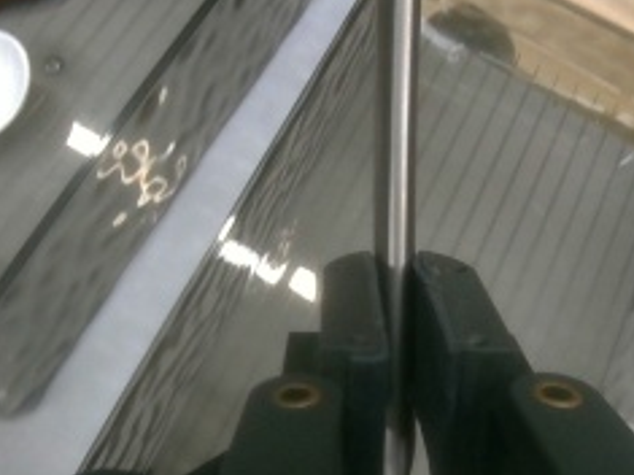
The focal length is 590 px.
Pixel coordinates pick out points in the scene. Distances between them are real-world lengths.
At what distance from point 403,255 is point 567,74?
216mm

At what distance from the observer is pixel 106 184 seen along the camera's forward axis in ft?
0.602

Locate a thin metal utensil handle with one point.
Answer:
(395, 98)

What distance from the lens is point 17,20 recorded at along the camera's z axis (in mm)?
260

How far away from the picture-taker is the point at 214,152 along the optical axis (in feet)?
0.823

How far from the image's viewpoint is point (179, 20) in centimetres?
26.5

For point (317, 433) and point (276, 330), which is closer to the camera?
point (317, 433)

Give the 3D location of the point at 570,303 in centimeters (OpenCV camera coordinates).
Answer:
(10.7, 2.8, 24.2)

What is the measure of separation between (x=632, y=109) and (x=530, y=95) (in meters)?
0.049

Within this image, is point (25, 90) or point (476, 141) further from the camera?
point (476, 141)

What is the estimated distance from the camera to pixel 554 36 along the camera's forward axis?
25.9 centimetres

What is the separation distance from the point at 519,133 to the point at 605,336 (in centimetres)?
9.5

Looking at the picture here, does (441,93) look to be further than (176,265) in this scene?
Yes

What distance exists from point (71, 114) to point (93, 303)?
3.29 inches

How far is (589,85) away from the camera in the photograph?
266mm

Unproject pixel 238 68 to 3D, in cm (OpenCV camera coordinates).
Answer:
(-3.0, -6.6, 23.3)

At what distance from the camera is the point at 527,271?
0.245m

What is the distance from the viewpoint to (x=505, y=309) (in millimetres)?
240
